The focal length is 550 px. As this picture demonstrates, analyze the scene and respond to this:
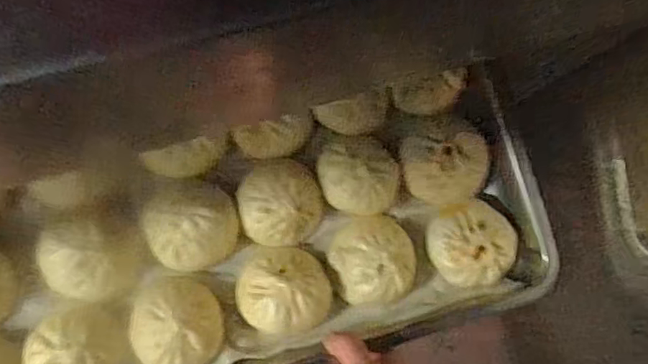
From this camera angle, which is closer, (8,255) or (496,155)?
(8,255)

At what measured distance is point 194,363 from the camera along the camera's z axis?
18.59 inches

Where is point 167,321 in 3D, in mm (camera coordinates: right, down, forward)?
(-131, 116, 458)

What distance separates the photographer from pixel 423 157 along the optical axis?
531mm

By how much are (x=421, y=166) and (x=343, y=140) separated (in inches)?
3.16

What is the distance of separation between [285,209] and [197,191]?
8.2 cm

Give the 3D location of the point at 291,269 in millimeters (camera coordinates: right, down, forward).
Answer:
(-29, 78, 491)

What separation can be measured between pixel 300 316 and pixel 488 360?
655 millimetres

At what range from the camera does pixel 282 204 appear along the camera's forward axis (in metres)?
0.492

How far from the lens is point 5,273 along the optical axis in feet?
1.579

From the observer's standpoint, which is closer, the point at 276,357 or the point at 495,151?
the point at 276,357

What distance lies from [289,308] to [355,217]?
0.104 meters

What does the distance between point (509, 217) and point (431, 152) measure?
0.344 ft

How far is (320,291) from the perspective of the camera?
500 millimetres

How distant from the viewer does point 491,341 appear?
3.334 ft

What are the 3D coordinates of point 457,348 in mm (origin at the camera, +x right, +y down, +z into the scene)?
(260, 324, 1063)

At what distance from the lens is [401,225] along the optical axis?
21.02 inches

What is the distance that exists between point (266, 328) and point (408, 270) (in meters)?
0.142

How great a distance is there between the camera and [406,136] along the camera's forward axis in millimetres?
538

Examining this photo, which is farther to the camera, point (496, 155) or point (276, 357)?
point (496, 155)

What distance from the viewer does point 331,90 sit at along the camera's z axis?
533 millimetres
